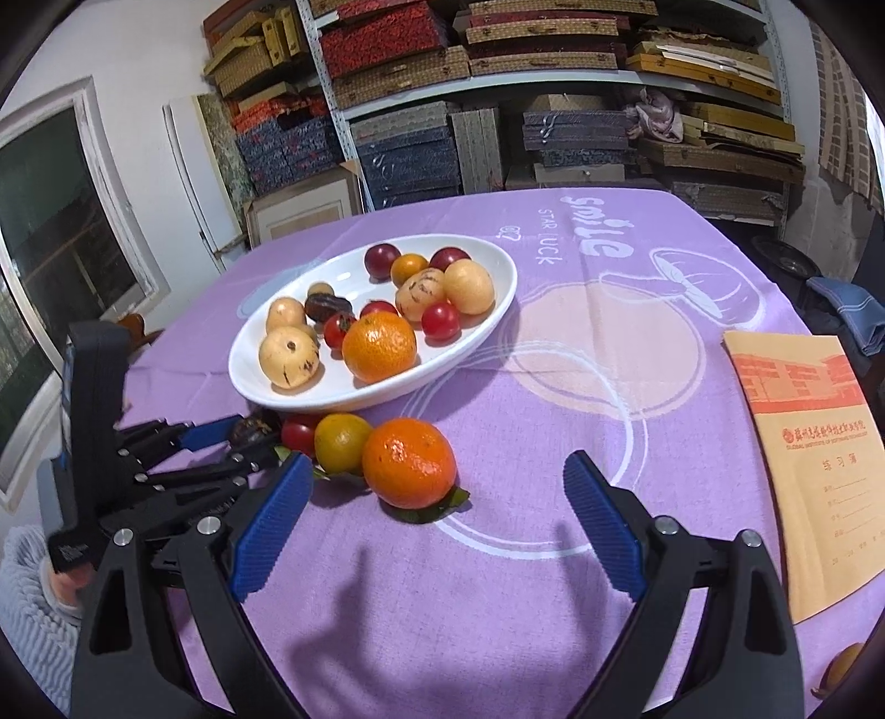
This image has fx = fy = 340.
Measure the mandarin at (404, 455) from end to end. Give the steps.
Physical size: about 4.6 cm
Edge pixels: (387, 421), (429, 505)
Apparent size = sqrt((429 - 387)^2 + (505 - 421)^2) = 94 px
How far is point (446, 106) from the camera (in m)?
1.027
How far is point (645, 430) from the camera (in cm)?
16.9
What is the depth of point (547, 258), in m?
0.341
